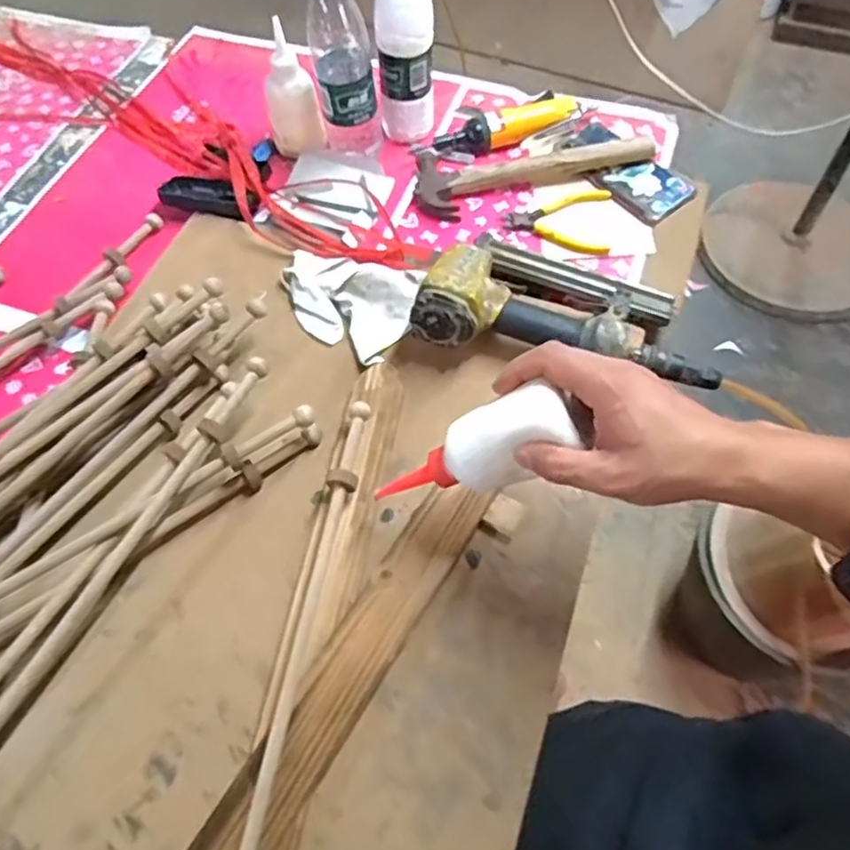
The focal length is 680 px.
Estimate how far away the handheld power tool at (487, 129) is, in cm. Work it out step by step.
Opposite edges: (414, 151), (579, 104)
Physical span across the line of sight ≈ 20.6 cm
Span in the image = √((579 − 414)² + (151 − 104)²) = 172 px
Distance = focal length × physical span ÷ span in the image = 680 × 20.6 ÷ 172 = 81.4 cm
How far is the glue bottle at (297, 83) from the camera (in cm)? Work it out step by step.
Opposite edges: (272, 16), (303, 153)
Physical span across the line of sight ≈ 16.1 cm
Span in the image = √((303 − 272)² + (153 − 16)²) = 140 px
Distance = focal length × physical span ÷ span in the image = 680 × 16.1 ÷ 140 = 78.2 cm
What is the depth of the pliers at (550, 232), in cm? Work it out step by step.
Opposite edges: (507, 217), (609, 252)
Physical span across the line of sight ≈ 11.9 cm
Span in the image = √((609 − 507)² + (252 − 217)²) = 108 px
Distance = focal length × physical span ÷ span in the image = 680 × 11.9 ÷ 108 = 74.9 cm
